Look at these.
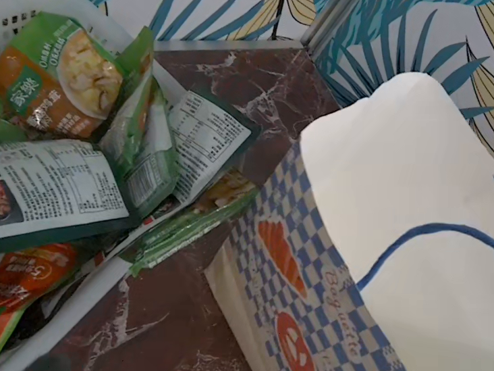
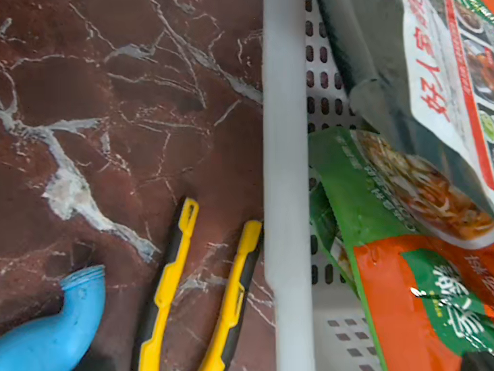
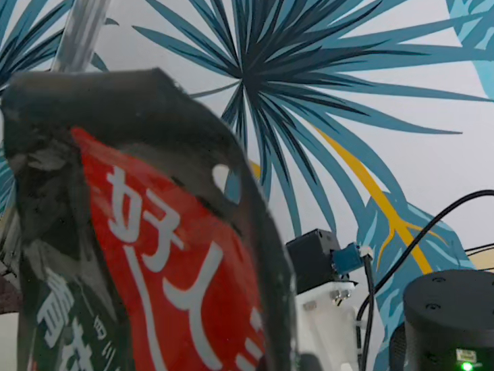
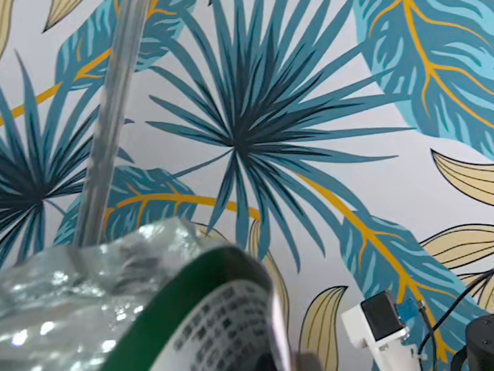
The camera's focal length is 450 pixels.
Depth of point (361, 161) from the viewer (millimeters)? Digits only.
657
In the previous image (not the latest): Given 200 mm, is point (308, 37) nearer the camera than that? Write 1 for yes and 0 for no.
0
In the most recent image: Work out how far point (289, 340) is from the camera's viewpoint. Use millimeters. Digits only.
789
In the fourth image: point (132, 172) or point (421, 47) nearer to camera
point (421, 47)
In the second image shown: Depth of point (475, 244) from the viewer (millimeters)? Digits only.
217
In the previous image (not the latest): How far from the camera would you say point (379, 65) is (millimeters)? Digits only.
481
